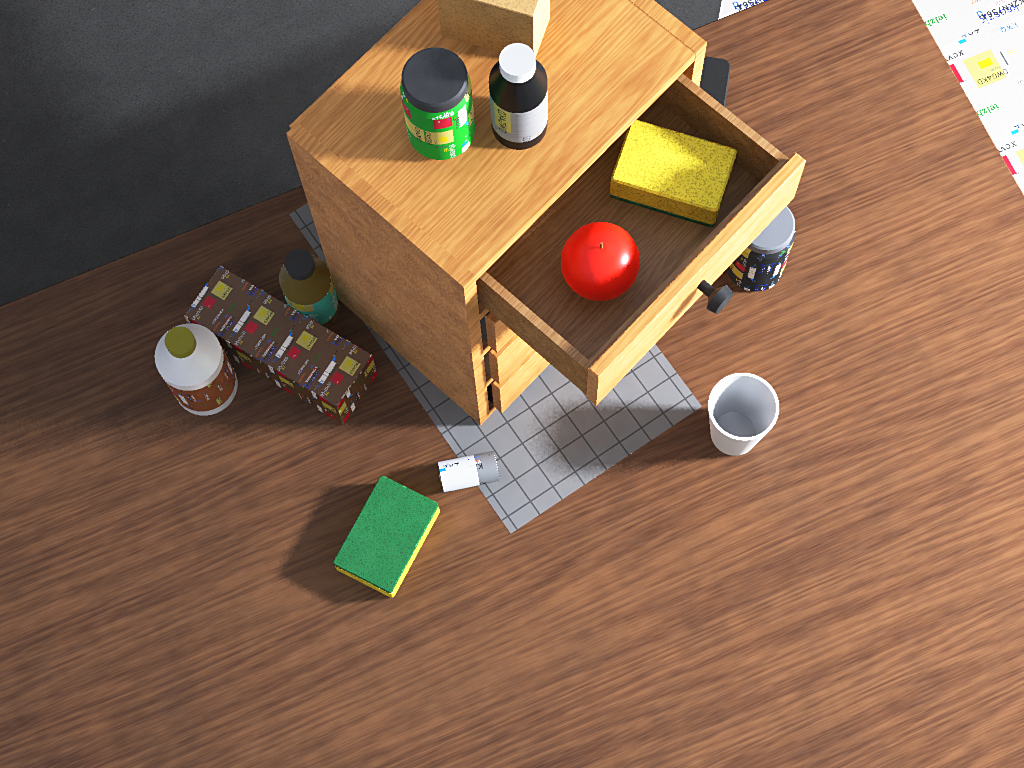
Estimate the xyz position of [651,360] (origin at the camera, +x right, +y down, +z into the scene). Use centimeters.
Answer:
(15.3, -2.6, 192.5)

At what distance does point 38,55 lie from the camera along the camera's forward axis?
2.146 metres

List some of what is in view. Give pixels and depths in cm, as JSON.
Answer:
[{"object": "battery", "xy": [468, 471], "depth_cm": 185.6}, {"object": "jar", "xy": [437, 103], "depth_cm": 145.3}]

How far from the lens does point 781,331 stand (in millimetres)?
1933

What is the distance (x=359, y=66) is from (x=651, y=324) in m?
0.353

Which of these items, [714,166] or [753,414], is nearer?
[714,166]

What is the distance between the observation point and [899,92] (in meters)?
2.021

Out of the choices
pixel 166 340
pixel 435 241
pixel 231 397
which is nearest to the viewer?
pixel 435 241

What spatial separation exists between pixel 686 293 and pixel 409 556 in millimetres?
462

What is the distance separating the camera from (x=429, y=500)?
1850 mm

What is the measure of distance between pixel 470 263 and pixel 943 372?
0.648 meters

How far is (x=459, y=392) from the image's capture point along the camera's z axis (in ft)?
6.092

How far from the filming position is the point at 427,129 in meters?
1.490

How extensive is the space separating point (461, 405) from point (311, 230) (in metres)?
0.272

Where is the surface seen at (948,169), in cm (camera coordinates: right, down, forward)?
(49.4, -24.3, 199.0)

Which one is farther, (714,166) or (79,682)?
(79,682)

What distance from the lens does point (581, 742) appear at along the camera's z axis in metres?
1.799

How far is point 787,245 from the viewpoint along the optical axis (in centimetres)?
185.3
